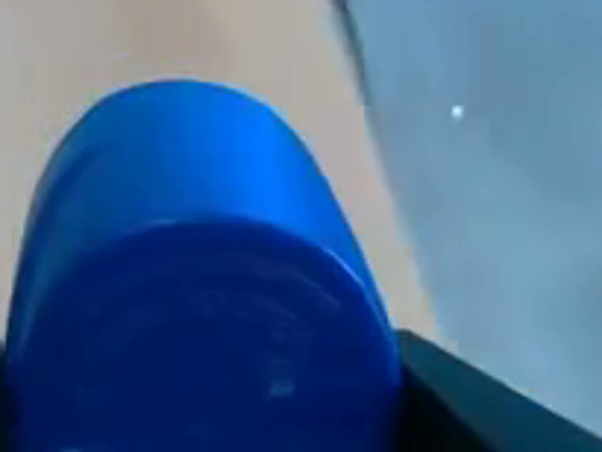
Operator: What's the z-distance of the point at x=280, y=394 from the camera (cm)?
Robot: 8.9 cm
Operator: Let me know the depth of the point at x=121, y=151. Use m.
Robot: 0.102 m
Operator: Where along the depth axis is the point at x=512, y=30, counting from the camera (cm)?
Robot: 143.7 cm
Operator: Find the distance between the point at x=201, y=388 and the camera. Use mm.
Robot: 88 mm
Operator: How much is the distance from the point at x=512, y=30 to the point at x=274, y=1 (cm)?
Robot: 123.9 cm
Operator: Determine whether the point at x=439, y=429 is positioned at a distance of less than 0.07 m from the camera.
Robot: no
